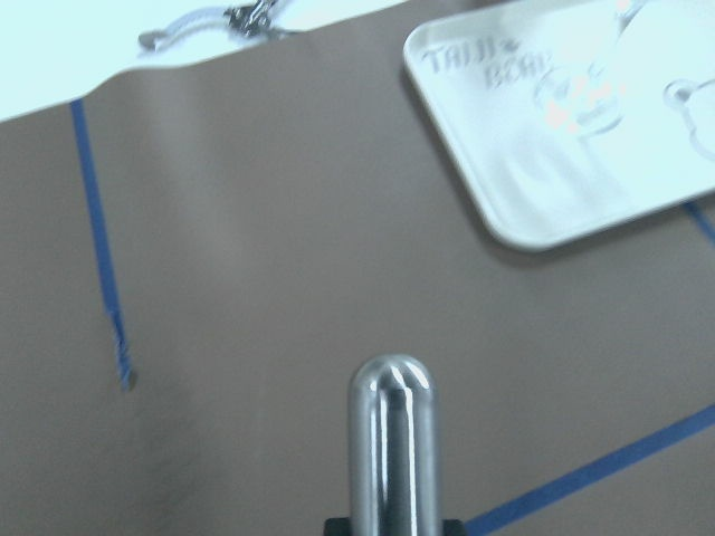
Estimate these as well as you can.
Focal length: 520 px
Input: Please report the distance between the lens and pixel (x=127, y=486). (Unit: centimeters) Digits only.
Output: 27.5
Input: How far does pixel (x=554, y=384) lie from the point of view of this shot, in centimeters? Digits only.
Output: 29.2
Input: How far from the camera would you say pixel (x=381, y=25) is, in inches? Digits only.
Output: 16.0
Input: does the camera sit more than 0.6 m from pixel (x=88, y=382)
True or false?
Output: false
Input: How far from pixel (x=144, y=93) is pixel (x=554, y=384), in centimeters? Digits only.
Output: 34.3
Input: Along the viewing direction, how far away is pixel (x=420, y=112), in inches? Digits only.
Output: 14.6
